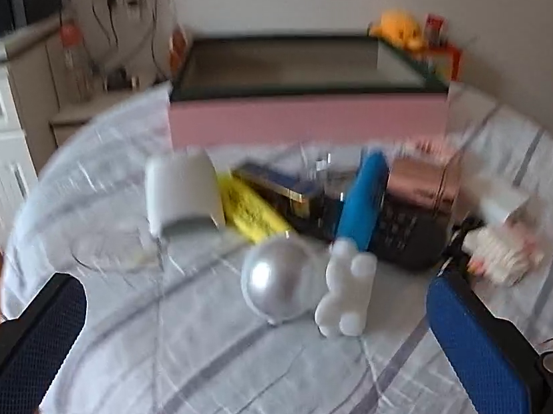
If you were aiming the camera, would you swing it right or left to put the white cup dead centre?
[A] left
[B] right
[A]
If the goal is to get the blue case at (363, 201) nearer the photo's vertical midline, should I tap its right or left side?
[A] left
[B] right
[B]
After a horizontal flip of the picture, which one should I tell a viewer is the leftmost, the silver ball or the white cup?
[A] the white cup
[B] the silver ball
[B]
